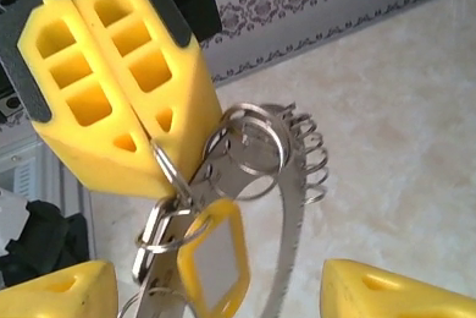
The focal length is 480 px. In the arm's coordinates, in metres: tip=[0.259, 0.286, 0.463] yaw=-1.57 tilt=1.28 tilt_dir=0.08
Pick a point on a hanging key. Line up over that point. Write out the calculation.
Hanging key: at (216, 286)
Where the gripper would land: below the picture
Gap right in the picture ≈ -0.008 m
Gap up in the picture ≈ 0.014 m
Picture right, in the arm's axes = (cos(yaw), sin(yaw)) = (cos(-1.57), sin(-1.57)) = (0.001, -1.000)
Picture up, in the arm's axes = (-sin(yaw), cos(yaw)) = (1.000, 0.001)
Move = gap right × picture right + gap up × picture up = -0.008 × (0.001, -1.000) + 0.014 × (1.000, 0.001) = (0.014, 0.008) m
New position = tip + move = (0.259, 0.286) + (0.014, 0.008) = (0.273, 0.294) m
Distance to move = √(0.014² + 0.008²) = 0.016 m
Lined up already (within 0.02 m)? 0.016 < 0.02, so yes
